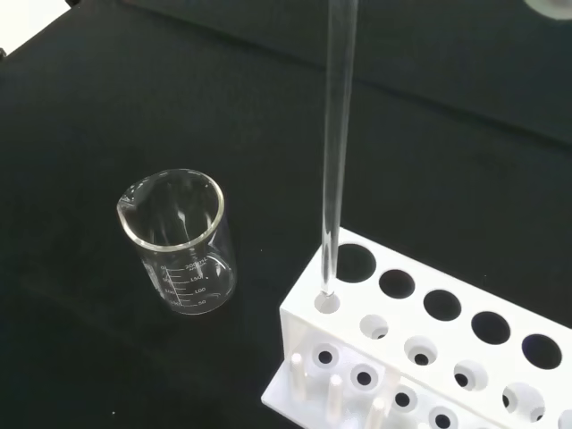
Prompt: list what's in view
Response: A glass beaker, a white test tube rack and a clear glass tube or rod, on a black surface.

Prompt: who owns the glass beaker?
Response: Can't tell from the photo.

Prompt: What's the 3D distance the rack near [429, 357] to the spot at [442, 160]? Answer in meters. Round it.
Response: 0.24

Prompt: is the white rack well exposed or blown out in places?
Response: Bright, partly blown out near the bottom.

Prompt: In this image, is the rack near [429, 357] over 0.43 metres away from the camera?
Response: No.

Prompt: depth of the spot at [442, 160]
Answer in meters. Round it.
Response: 0.51

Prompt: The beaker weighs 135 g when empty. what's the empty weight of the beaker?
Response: 135 g

